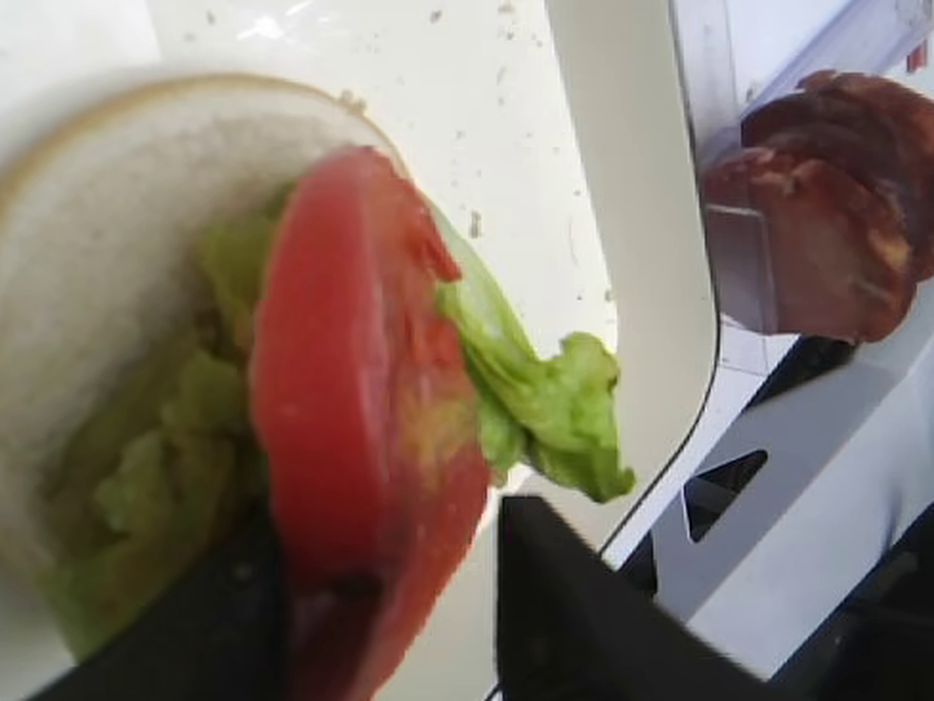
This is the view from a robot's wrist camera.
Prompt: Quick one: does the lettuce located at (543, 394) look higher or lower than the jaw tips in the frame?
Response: higher

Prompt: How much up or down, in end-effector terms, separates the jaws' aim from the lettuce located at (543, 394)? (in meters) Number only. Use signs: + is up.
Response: +0.004

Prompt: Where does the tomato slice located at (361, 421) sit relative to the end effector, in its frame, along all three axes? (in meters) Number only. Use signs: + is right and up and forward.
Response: [-0.004, +0.027, -0.013]

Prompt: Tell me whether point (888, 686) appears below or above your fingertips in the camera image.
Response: below

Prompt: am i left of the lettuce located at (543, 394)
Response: yes

